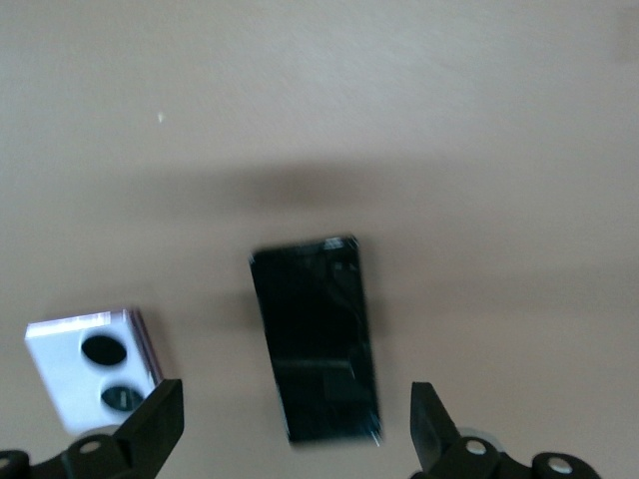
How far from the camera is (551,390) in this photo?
0.28m

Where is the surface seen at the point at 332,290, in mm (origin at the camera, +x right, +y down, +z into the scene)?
(7, 31, 254)

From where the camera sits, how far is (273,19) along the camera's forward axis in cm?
21.5

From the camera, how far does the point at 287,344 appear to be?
26.5 centimetres

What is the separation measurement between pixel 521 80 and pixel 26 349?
14.85 inches

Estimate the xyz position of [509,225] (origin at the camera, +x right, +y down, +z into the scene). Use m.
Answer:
(0.121, -0.012, 0.248)

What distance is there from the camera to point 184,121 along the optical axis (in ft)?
0.76

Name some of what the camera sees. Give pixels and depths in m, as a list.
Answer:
- slab (318, 340): 0.264 m
- lilac-white phone (91, 368): 0.265 m

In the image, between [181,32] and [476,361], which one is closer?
[181,32]

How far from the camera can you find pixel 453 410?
29.2cm

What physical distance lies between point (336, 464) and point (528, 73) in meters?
0.31

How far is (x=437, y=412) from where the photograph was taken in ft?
0.40

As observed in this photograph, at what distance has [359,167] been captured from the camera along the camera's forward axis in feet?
0.78

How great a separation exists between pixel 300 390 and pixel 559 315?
0.621 ft

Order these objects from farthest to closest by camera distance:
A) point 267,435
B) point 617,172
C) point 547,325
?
1. point 267,435
2. point 547,325
3. point 617,172

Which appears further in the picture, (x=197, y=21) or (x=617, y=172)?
(x=617, y=172)

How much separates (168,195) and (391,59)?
158 mm

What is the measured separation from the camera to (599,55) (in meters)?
0.22
